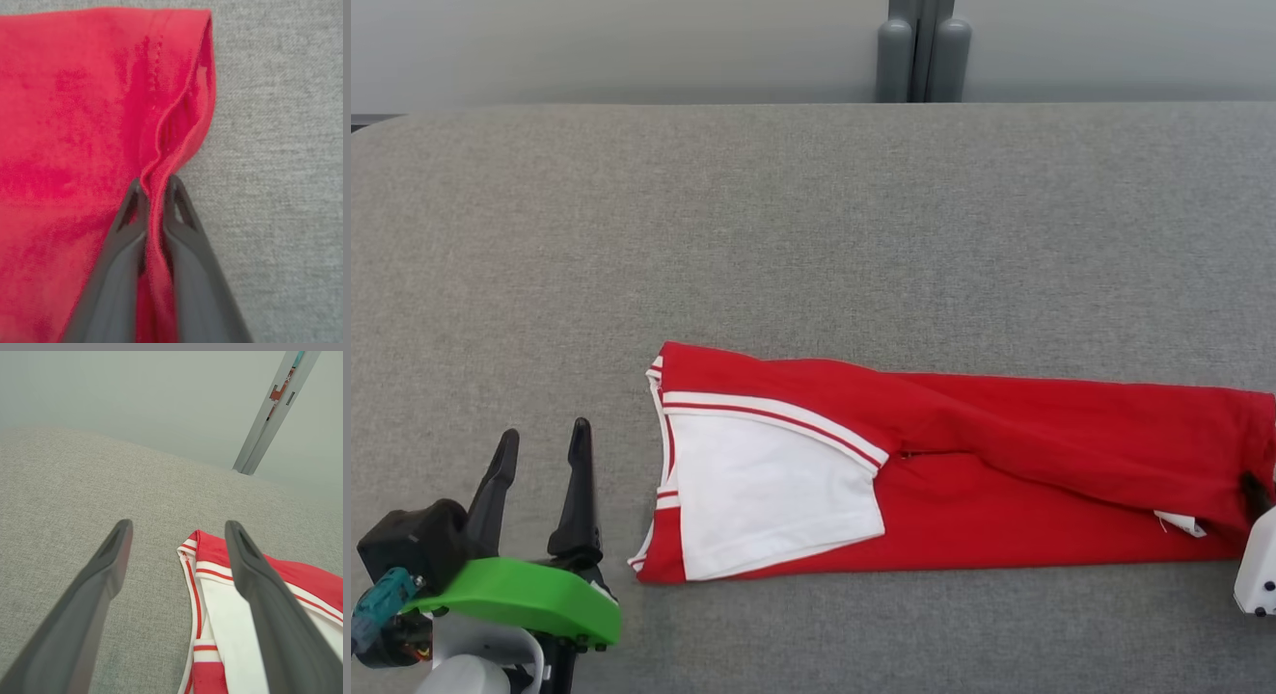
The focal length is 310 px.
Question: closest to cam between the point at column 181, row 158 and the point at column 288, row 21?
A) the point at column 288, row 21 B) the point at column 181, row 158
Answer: B

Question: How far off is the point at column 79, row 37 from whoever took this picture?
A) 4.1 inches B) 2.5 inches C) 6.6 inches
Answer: A

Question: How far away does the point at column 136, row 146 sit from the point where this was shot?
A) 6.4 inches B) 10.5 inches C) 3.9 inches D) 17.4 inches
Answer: C

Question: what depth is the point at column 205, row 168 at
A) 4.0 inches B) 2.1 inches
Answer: A

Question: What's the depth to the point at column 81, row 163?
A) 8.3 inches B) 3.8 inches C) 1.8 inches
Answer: B

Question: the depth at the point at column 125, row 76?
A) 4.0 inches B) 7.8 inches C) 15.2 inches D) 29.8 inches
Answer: A

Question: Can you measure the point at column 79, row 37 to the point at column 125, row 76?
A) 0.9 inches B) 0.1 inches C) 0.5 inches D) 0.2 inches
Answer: A

